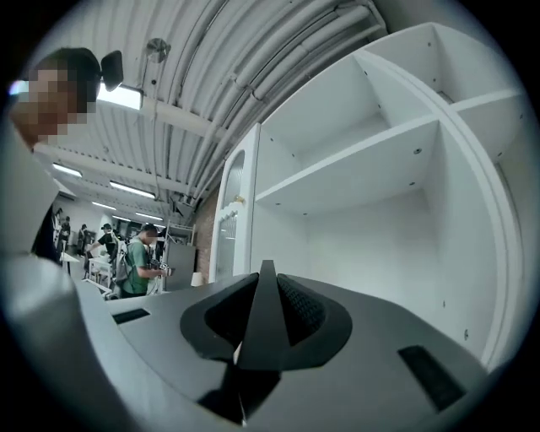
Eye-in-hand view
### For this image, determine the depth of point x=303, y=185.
approx. 0.256 meters

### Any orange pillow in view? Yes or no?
no

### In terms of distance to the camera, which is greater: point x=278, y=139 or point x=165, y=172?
point x=165, y=172

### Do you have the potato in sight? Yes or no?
no

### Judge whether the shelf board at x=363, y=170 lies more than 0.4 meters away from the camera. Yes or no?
no

